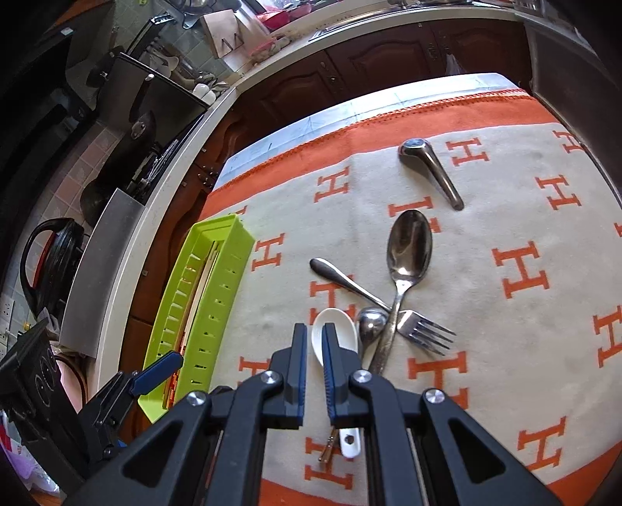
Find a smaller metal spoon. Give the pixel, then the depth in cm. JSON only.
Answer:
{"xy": [371, 321], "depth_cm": 18.6}

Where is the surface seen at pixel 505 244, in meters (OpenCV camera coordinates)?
(0.164, -0.020, 0.151)

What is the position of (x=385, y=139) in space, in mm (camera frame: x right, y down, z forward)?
(98, -172, 274)

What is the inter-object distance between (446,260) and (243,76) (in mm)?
1053

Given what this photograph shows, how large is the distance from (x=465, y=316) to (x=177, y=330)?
0.36m

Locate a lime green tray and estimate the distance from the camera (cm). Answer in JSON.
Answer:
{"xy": [229, 280], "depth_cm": 27.7}

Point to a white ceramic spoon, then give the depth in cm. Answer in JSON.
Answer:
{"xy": [346, 332], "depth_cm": 18.9}

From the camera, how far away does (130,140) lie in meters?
0.45

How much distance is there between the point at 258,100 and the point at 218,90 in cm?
20.7

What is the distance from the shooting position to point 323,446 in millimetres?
157

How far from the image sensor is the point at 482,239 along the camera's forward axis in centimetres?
16.4

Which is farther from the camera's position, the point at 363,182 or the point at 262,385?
the point at 363,182

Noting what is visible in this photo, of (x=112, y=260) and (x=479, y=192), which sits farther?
(x=112, y=260)

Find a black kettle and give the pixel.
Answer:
(51, 249)

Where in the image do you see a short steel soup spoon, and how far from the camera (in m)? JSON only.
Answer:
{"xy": [432, 167], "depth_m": 0.200}

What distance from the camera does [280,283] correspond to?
25.6 centimetres

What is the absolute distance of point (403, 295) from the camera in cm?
18.3

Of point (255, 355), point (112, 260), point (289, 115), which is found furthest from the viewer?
point (289, 115)

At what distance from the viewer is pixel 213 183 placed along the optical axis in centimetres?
58.0

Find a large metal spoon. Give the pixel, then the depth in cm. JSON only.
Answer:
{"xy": [410, 245], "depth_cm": 17.8}

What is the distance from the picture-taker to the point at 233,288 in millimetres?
283

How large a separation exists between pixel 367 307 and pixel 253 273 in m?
0.15

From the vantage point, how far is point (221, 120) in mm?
606
